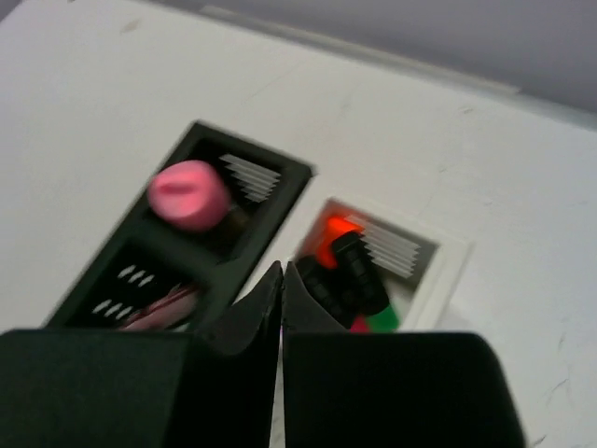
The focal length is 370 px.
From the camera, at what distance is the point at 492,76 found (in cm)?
41.0

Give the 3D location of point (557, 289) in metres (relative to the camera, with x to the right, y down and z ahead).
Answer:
(0.218, 0.051, 0.305)

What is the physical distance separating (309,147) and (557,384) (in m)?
0.31

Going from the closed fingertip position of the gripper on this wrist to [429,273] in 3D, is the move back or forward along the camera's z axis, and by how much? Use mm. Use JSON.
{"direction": "forward", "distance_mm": 54}

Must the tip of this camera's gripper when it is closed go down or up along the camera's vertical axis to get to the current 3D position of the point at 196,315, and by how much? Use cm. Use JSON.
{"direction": "down", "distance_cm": 3.6}

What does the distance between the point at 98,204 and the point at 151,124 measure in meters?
0.12

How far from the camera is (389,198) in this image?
14.44 inches

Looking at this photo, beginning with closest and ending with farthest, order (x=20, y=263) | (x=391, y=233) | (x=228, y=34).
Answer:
(x=391, y=233) → (x=20, y=263) → (x=228, y=34)

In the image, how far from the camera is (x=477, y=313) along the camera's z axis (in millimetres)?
310

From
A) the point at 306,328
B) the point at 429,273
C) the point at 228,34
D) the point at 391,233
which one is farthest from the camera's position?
the point at 228,34

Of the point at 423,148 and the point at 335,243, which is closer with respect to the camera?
the point at 335,243

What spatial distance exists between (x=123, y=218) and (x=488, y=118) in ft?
1.19

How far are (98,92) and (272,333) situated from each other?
558 millimetres

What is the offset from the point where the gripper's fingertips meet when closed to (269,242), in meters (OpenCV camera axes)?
(-0.012, -0.009, 0.083)

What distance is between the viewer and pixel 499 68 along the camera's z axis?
39.8 cm

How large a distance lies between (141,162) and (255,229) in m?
0.28

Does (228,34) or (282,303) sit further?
(228,34)

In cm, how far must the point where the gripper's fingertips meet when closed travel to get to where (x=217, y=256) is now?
9.8

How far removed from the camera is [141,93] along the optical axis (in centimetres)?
49.7

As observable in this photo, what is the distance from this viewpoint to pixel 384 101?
1.360ft

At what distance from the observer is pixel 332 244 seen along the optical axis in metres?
0.23

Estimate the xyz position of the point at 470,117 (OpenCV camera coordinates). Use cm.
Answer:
(18.2, -11.9, 38.5)

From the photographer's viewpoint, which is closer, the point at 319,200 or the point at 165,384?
the point at 165,384

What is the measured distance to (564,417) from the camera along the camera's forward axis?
0.888ft

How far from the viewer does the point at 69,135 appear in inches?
19.35

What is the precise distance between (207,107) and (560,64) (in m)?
0.39

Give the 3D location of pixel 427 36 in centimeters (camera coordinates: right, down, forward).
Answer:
(14.6, -21.8, 41.0)
